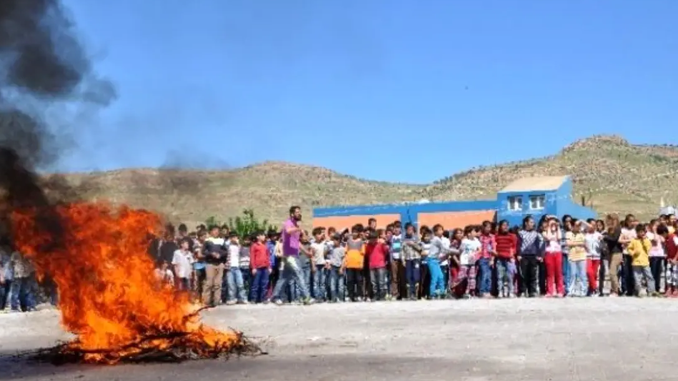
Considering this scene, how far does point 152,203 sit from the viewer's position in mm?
12099

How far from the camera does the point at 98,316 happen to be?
973cm

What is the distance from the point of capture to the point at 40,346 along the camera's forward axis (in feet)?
39.9

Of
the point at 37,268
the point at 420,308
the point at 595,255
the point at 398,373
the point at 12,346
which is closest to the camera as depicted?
the point at 398,373

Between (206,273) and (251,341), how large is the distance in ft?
31.6

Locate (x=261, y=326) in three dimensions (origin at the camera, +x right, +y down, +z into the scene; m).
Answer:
(-1.14, 2.00, 14.12)

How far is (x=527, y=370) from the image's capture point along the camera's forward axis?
8.42 meters

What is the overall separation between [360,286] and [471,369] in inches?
505

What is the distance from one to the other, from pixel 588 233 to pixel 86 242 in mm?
13095

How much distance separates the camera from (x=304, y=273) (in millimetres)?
20024

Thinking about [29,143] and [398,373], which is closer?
[398,373]

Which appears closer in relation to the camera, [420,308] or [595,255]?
[420,308]

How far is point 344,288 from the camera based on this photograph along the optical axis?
2147 cm

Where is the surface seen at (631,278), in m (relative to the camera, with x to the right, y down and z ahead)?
(6.08, 1.82, 19.92)

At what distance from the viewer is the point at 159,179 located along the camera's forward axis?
1247 centimetres

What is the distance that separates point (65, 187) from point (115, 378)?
9.21ft

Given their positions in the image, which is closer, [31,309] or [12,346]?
[12,346]

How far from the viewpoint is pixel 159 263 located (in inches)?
493

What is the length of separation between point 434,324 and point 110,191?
499 centimetres

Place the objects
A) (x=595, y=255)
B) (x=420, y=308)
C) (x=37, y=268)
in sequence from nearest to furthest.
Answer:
1. (x=37, y=268)
2. (x=420, y=308)
3. (x=595, y=255)

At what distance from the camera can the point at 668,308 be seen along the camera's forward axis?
15.8m

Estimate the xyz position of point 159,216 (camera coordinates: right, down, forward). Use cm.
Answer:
(-211, 30, 1130)

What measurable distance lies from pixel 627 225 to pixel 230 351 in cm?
1269
